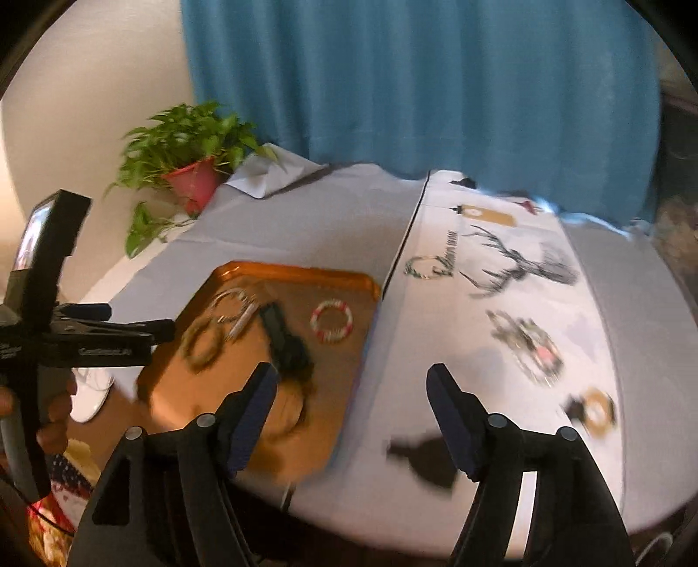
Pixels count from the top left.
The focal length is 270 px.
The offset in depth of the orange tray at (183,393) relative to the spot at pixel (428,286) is -3.5 in.
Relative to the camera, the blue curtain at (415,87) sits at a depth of 17.3 in.
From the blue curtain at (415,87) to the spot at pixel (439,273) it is 16.8 in.
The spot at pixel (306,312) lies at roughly 12.6 in from the camera.
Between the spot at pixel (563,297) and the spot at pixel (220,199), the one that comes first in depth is the spot at pixel (563,297).
